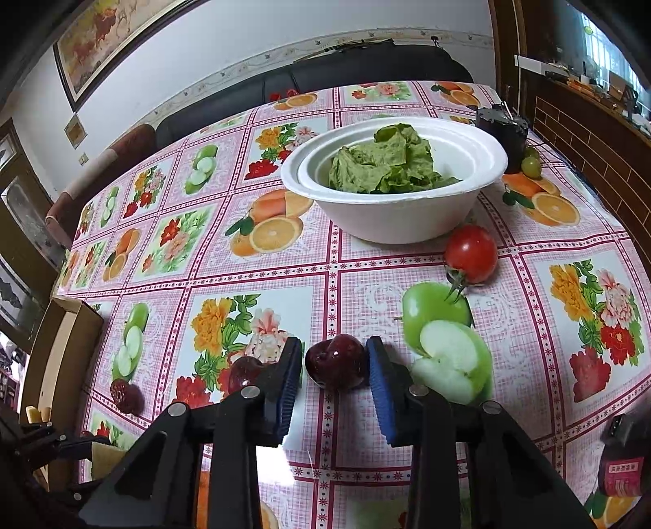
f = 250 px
Question: Distance of the surface at <280, 342> from the lens? Use a full sentence.
Answer: Measured from the camera, the surface at <280, 342> is 14.1 cm away.

Question: Distance of the surface at <195, 194> from the lens? Use a full sentence.
Answer: Measured from the camera, the surface at <195, 194> is 26.8 cm away.

Question: Distance of the surface at <212, 373> from the lens? Use a full sentence.
Answer: Measured from the camera, the surface at <212, 373> is 13.7 cm away.

Question: Distance of the surface at <312, 488> from the lens? Use a full sentence.
Answer: Measured from the camera, the surface at <312, 488> is 9.0 cm away.

Question: Distance of the surface at <394, 477> from the lens? Use a full sentence.
Answer: Measured from the camera, the surface at <394, 477> is 8.6 cm away.

Question: Distance of the surface at <475, 320> from the lens? Use a full sentence.
Answer: Measured from the camera, the surface at <475, 320> is 12.2 cm away.

